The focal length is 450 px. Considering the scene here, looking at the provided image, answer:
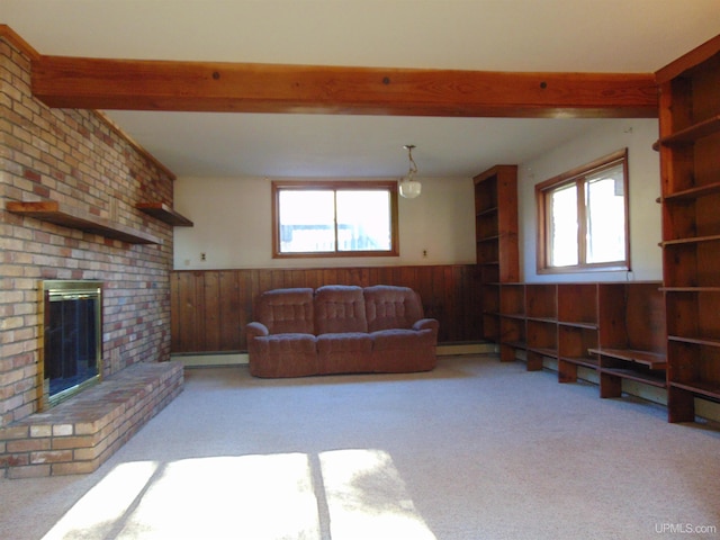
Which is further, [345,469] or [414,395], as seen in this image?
[414,395]

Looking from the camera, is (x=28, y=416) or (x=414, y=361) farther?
(x=414, y=361)

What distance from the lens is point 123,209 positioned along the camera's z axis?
407cm

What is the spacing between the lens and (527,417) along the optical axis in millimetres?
3244

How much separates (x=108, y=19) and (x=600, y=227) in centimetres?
418

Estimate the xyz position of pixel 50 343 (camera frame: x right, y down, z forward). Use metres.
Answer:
(-1.94, 0.46, 2.82)

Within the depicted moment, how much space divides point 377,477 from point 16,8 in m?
2.98

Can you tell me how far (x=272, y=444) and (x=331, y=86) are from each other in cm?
232

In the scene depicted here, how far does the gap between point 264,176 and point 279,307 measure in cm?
179

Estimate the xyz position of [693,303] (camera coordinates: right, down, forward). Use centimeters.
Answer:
(230, 23, 311)

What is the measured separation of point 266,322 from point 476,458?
3311 mm

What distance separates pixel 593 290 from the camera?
14.3 ft

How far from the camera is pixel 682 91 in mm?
3141

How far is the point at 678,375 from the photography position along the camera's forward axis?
10.0ft

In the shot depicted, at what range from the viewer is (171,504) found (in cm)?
203

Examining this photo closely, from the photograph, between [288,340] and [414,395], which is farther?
[288,340]

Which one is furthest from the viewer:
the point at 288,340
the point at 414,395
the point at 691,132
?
the point at 288,340

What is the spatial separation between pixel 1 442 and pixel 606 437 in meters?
3.47

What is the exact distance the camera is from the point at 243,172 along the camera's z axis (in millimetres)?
5707

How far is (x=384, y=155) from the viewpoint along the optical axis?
198 inches

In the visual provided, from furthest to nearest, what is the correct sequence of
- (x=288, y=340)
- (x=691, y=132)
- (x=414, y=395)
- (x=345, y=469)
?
(x=288, y=340) > (x=414, y=395) > (x=691, y=132) > (x=345, y=469)

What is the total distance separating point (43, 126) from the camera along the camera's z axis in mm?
2828

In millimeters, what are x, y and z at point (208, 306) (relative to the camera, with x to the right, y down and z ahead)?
(-1921, 464, 5711)
